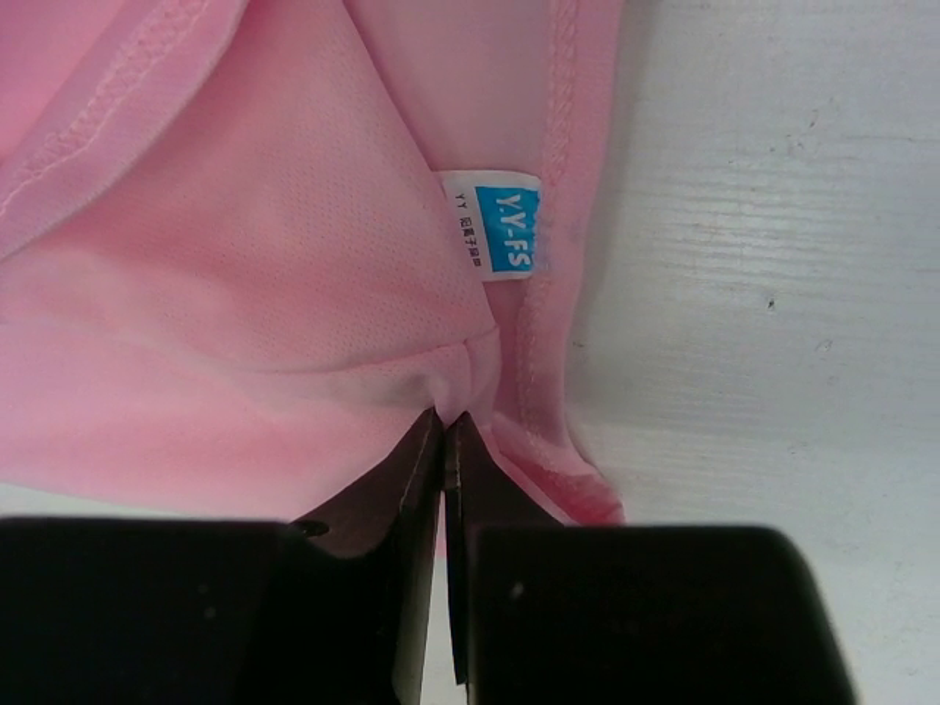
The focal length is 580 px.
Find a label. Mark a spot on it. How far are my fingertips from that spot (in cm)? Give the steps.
Where the fingertips would meet: at (445, 425), depth ≈ 14.9 cm
Label: at (510, 228), depth ≈ 12.5 cm
Ahead = object depth - fingertip depth = 12.5 - 14.9 = -2.4 cm
Right of the fingertips ≈ 1.5 cm
Down from the fingertips ≈ -4.5 cm
Straight-line distance = √(ahead² + right² + down²) = √((-2.4)² + 1.5² + (-4.5)²) = 5.3 cm
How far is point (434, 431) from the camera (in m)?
0.130
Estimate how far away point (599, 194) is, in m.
0.119
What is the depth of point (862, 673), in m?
0.184
